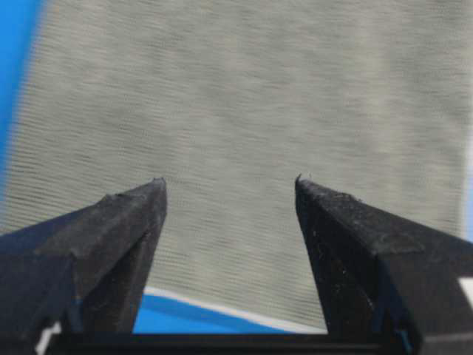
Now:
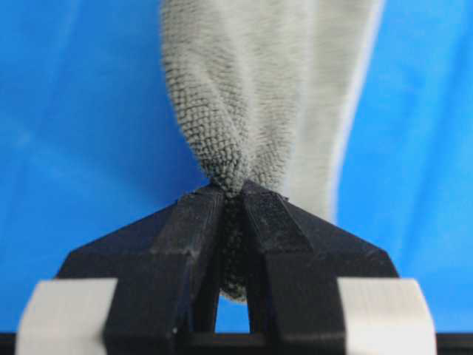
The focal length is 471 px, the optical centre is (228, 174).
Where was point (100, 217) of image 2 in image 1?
out of view
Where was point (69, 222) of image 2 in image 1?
out of view
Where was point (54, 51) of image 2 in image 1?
out of view
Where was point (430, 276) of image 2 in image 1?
out of view
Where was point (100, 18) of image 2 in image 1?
out of view
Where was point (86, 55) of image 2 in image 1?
out of view
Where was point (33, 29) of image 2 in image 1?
out of view
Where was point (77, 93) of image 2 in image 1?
out of view
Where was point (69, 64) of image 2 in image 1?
out of view
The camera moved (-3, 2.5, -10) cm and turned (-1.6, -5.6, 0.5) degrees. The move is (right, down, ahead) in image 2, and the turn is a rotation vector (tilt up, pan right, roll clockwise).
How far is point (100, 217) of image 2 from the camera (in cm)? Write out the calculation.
Match in image 1: out of view, so can't triangulate
Estimated depth ≈ 31.9 cm
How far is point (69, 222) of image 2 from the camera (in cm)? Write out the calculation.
Match in image 1: out of view, so can't triangulate
Estimated depth ≈ 31.6 cm
